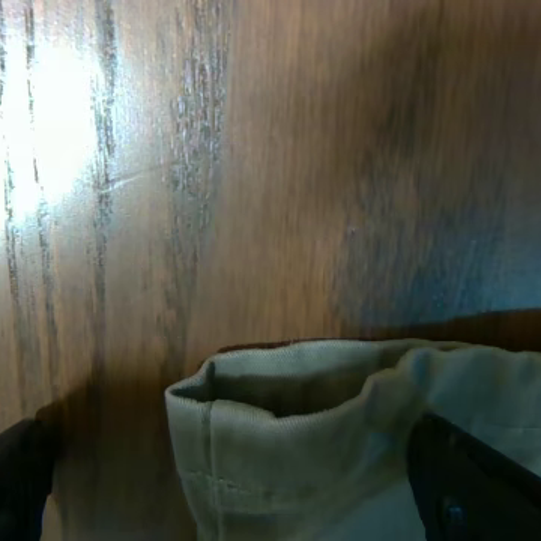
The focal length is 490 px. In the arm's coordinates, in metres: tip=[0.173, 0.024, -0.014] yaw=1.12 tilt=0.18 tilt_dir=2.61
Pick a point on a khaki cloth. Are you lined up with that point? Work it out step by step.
Khaki cloth: pixel (292, 415)
Spot straight below the gripper: (226, 444)
Error right in the image: about 0.013 m
Error up in the image: about 0.008 m
Image right, in the arm's axes = (cos(yaw), sin(yaw)) = (cos(1.12), sin(1.12)) = (0.436, 0.900)
Image up, in the arm's axes = (-sin(yaw), cos(yaw)) = (-0.900, 0.436)
Move = error right * image right + error up * image up = 0.013 * (0.436, 0.900) + 0.008 * (-0.900, 0.436) = (-0.002, 0.015) m
New position = tip + move = (0.173, 0.024) + (-0.002, 0.015) = (0.171, 0.039) m
Distance to move = sqrt((-0.002)^2 + 0.015^2) = 0.015 m
Lined up (within 0.02 m)? 0.015 < 0.02, so yes
